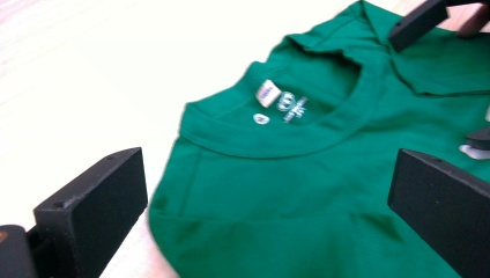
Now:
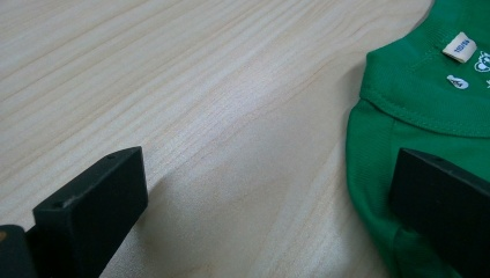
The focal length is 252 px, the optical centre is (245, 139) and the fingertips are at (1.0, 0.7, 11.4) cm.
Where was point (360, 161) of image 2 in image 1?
[172, 176]
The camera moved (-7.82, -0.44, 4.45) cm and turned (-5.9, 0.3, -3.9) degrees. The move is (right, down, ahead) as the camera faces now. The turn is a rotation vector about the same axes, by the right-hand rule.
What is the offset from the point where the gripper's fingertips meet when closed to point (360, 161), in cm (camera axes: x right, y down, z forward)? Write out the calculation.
Match in image 1: (172, 176)
Lens distortion: small
With the camera's turn undone = (172, 176) rotated by (5.9, -0.3, 3.9) degrees = (170, 145)
Parallax in x = 170 - 360 = -190 px
Pixels from centre = 170 - 245 = -75 px
Depth = (focal length · move right - pixels from centre · move ahead) / parallax = (252 · (-7.82) - (-75) · 4.45) / (-190) = (-1970.64 - (-333.75)) / (-190) = -1636.89 / (-190) = 8.6 cm
Right of the camera = (x - centre x) · depth / focal length = (360 - 245) · 8.6 / 252 = 3.9 cm
Down from the camera = (y - centre y) · depth / focal length = (161 - 139) · 8.6 / 252 = 0.8 cm
From the fingertips = (right, down, depth) - fingertips = (3.9, 0.8, 8.6) - (1.0, 0.7, 11.4) = (2.9, 0.1, -2.8) cm
Between the fingers? maybe
